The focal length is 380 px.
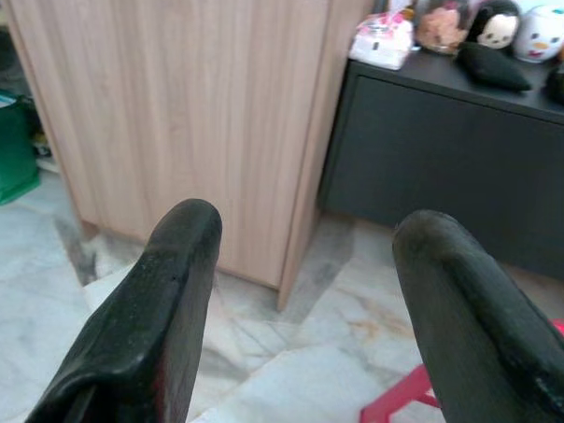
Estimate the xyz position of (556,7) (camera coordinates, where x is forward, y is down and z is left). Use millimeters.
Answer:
(830, -447, -601)

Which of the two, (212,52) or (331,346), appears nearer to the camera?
(212,52)

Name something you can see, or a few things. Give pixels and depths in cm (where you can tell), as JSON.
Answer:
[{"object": "black counter", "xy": [465, 166]}, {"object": "wooden cabinet", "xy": [185, 111], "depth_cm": 66.3}]

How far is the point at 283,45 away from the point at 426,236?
0.513m

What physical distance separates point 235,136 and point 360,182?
318 millimetres

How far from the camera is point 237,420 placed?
74.1 centimetres

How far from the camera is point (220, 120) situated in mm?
653

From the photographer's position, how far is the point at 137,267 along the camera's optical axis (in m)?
0.070

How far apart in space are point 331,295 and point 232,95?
600 mm

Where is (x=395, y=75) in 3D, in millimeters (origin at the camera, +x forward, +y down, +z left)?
(684, -246, -204)

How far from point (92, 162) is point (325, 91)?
532 millimetres

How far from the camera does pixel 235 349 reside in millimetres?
850

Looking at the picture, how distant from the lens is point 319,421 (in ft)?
2.488

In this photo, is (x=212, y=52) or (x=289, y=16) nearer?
(x=289, y=16)

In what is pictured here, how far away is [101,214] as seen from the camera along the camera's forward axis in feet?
3.026

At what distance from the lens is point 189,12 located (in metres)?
0.551

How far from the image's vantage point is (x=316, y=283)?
3.361 feet

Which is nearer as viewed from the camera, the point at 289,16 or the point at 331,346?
the point at 289,16
